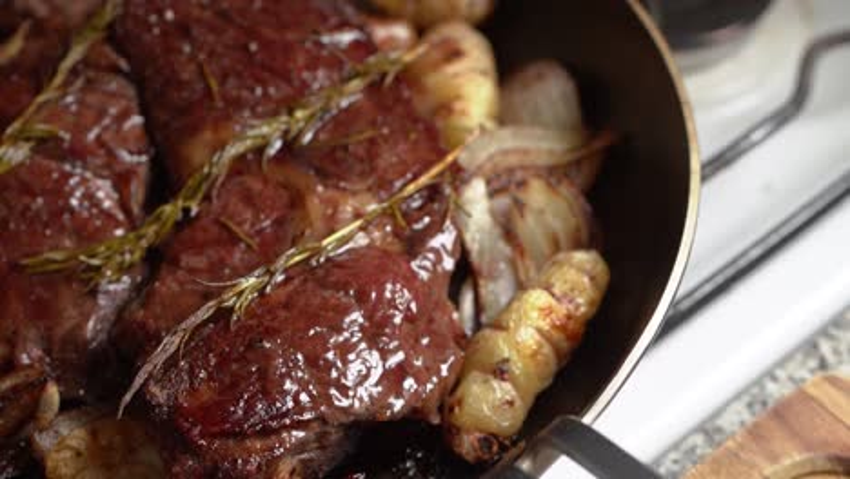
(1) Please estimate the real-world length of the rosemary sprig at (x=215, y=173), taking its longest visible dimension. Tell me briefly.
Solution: Around 12.0 cm long.
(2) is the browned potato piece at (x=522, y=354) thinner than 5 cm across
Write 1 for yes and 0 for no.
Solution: 1
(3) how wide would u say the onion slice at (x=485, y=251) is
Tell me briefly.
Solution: It measures about 1.1 cm.
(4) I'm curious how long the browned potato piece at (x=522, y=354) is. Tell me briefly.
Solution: 6.3 cm or so.
